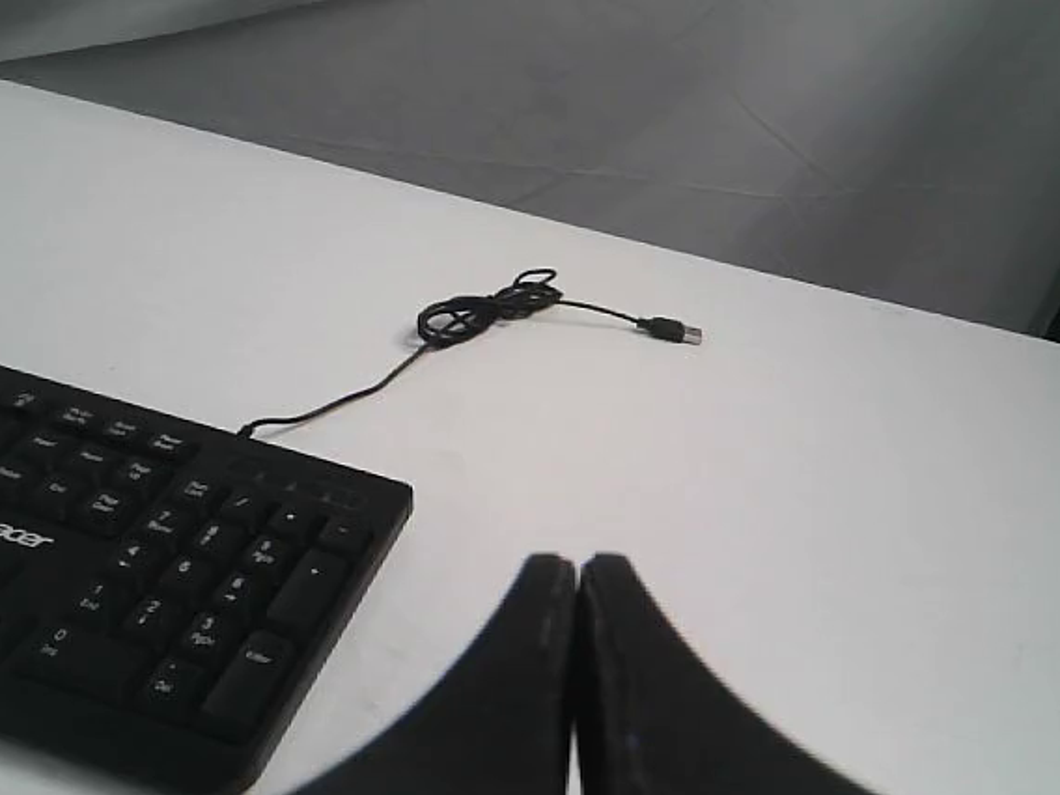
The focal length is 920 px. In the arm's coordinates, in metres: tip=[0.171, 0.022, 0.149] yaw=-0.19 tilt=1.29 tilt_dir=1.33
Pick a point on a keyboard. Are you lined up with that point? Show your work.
Keyboard: pixel (139, 581)
Spot straight below the gripper: below the image
Gap right in the image ≈ -0.110 m
Gap up in the image ≈ 0.124 m
Image right, in the arm's axes = (cos(yaw), sin(yaw)) = (cos(-0.19), sin(-0.19)) = (0.982, -0.189)
Image up, in the arm's axes = (-sin(yaw), cos(yaw)) = (0.189, 0.982)
Move = gap right × image right + gap up × image up = -0.110 × (0.982, -0.189) + 0.124 × (0.189, 0.982) = (-0.085, 0.143) m
Goal = tip + move = (0.171, 0.022) + (-0.085, 0.143) = (0.086, 0.165) m
Length of the move = √((-0.085)² + 0.143²) = 0.166 m
Lined up (within 0.02 m)? 0.166 ≥ 0.02, so no
